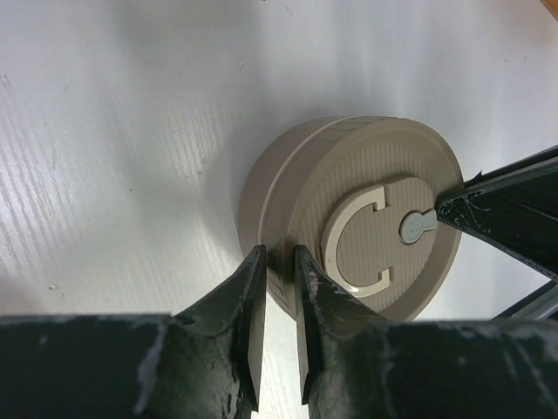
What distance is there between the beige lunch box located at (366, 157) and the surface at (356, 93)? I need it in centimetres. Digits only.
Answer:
7.7
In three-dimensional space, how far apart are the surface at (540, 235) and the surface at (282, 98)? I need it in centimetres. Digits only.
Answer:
14.3
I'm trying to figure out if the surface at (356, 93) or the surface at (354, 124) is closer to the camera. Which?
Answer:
surface at (354, 124)
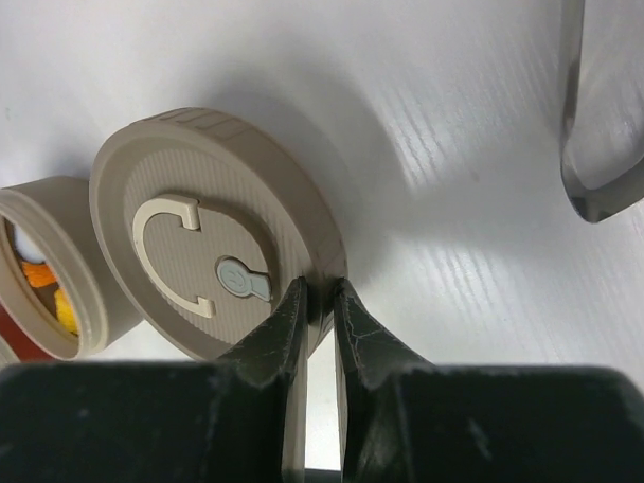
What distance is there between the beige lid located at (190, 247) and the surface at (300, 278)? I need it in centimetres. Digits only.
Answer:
4.9
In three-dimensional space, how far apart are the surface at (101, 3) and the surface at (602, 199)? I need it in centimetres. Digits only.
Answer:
22.7
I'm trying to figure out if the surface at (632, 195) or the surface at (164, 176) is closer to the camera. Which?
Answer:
surface at (632, 195)
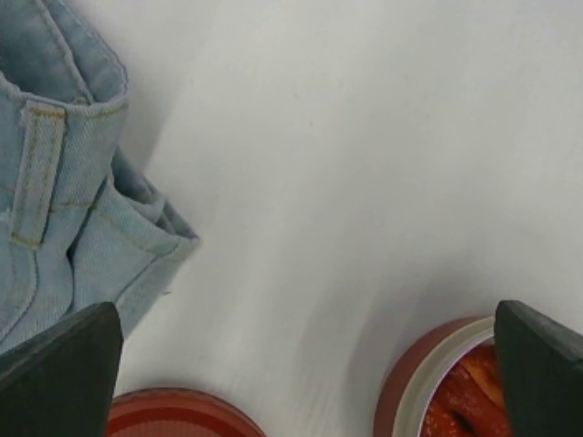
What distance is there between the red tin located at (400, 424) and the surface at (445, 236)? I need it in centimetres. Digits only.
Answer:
10.1
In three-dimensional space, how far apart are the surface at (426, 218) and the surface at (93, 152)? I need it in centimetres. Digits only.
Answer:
16.8
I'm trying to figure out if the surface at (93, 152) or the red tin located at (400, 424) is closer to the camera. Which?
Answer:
surface at (93, 152)
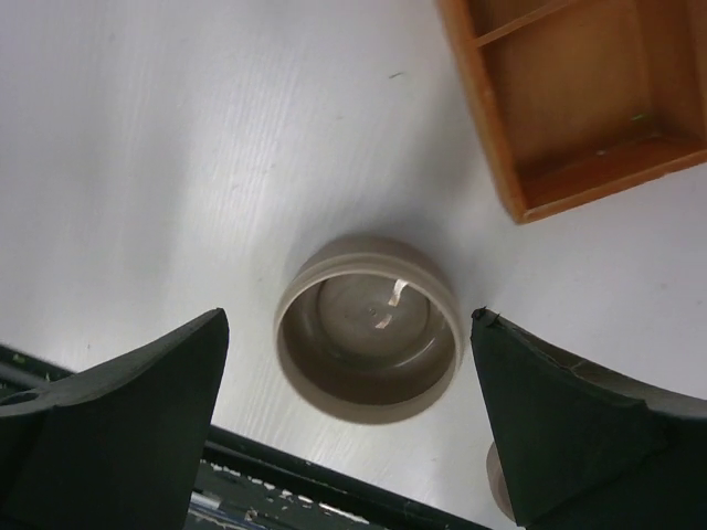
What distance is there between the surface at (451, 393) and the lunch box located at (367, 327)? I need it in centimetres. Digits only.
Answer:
8.4
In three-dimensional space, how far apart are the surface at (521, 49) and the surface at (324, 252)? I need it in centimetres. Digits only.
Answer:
15.6
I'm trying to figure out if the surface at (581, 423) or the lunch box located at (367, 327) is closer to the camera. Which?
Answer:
surface at (581, 423)
